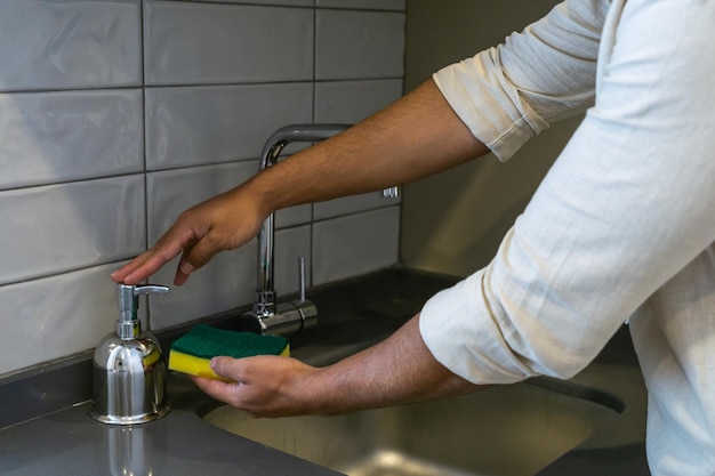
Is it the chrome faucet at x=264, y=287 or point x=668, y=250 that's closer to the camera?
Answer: point x=668, y=250
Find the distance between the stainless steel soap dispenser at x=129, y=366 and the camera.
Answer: approximately 163 cm
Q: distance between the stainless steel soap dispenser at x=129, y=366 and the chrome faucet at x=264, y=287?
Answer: approximately 27 cm
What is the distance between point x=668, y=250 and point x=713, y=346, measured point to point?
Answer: approximately 13 cm
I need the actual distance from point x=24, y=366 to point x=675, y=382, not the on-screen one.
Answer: approximately 70 cm
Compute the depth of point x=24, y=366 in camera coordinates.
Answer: approximately 165 cm
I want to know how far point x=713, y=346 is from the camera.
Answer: approximately 132 cm
